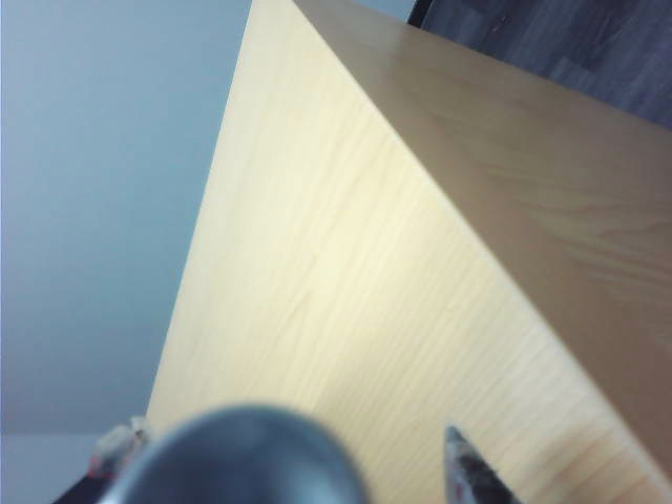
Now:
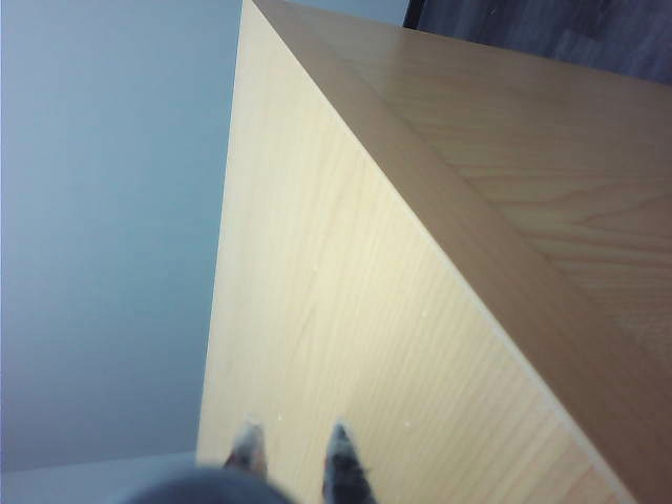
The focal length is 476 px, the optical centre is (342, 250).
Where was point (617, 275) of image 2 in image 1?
[645, 290]
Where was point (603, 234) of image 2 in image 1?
[625, 249]
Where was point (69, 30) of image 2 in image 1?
out of view
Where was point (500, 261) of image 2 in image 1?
[537, 260]
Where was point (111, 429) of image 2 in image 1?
[52, 401]
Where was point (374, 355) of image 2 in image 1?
[380, 345]
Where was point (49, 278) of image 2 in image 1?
[7, 236]
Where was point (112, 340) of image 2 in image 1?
[65, 309]
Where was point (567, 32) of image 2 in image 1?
[564, 60]
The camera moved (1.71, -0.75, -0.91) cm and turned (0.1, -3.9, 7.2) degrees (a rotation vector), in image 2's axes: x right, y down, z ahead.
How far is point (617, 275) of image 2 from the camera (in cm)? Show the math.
Same point in image 1: (645, 290)
Lens distortion: small
Corrected for the turn = (645, 290) rotated by (-0.1, 3.9, -7.2) degrees = (695, 251)
Shift in x = 695 - 617 = 78 px
Pixels from centre = 695 - 342 = 353 px
Depth = (focal length * move right - pixels from centre * move ahead) / shift = (476 * 1.71 - 353 * (-0.91)) / 78 = (813.96 - (-321.23)) / 78 = 1135.19 / 78 = 14.6 cm
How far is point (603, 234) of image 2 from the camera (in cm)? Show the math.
Same point in image 1: (625, 249)
Lens distortion: small
Corrected for the turn = (625, 249) rotated by (-0.1, 3.9, -7.2) degrees = (668, 211)
Shift in x = 668 - 603 = 65 px
Pixels from centre = 668 - 342 = 326 px
Depth = (focal length * move right - pixels from centre * move ahead) / shift = (476 * 1.71 - 326 * (-0.91)) / 65 = (813.96 - (-296.66)) / 65 = 1110.62 / 65 = 17.1 cm
